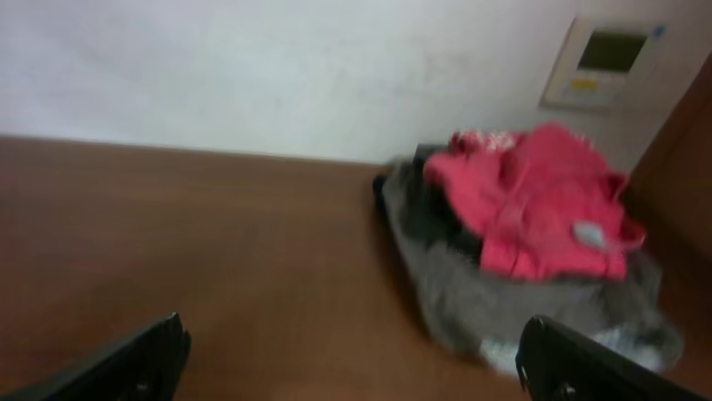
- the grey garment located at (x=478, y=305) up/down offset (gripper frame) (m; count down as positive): 0.144
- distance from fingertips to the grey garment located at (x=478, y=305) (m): 0.253
